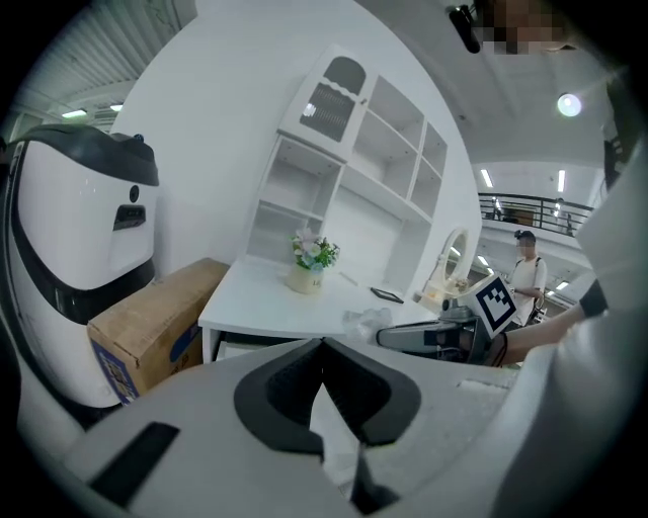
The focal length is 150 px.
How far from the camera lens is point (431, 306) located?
1.205 meters

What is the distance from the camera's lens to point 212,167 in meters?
0.588

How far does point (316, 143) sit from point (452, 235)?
1.696m

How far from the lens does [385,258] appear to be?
1.099 metres

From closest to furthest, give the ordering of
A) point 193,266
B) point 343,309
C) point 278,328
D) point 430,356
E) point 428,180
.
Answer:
1. point 430,356
2. point 278,328
3. point 343,309
4. point 193,266
5. point 428,180

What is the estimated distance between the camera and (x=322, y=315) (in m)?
0.370

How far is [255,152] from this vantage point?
638 mm

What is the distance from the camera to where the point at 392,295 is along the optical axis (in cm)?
78.0

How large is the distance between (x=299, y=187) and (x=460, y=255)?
2076 mm

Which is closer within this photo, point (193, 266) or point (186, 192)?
point (193, 266)

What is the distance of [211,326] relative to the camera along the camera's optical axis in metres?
0.209

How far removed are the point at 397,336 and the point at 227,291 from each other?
34.9cm

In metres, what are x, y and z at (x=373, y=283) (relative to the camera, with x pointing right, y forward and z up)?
(0.323, 0.941, -0.152)

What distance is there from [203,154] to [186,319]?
0.761m

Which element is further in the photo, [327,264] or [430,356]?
[327,264]

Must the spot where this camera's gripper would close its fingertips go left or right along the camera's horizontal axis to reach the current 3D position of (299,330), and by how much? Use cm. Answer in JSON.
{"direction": "left", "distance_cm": 5.3}

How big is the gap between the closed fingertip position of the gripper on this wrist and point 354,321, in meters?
0.088

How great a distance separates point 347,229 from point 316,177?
1.170ft

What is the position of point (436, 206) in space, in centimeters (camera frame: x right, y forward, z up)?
(75.0, 83.6, 35.0)

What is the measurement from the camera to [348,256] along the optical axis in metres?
0.981

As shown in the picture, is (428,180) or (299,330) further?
(428,180)

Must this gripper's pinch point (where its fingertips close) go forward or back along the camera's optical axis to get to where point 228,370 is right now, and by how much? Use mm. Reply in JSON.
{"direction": "back", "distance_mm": 52}

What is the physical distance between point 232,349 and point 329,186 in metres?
0.682

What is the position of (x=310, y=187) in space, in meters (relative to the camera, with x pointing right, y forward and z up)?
(-0.065, 0.778, 0.392)

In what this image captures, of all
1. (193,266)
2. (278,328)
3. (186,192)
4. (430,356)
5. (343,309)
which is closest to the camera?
(430,356)

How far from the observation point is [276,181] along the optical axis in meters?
0.716

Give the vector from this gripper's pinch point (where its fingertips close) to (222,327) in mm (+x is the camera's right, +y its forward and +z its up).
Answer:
(-175, 107, -59)
